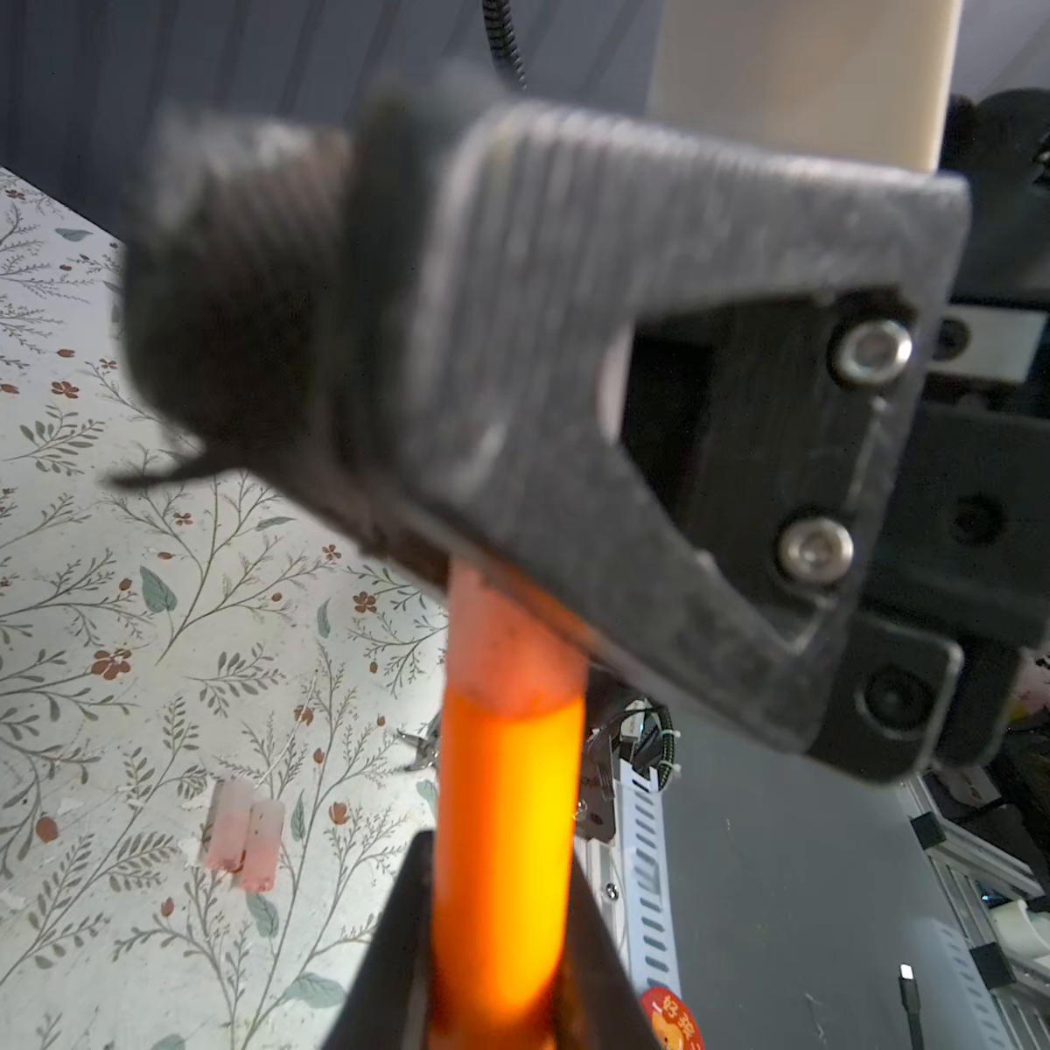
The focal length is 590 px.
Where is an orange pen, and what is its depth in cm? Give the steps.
Pixel: (507, 845)
Endpoints: (438, 806), (575, 814)
Apparent span = √((575 - 438)² + (814 - 806)²) = 137 px
Actual span ≈ 1.5 cm
Depth = focal length × actual span / apparent span = 590 × 1.5 / 137 = 6.5 cm
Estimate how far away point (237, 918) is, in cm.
27.1
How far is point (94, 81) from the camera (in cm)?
54.8
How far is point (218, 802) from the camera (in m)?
0.30
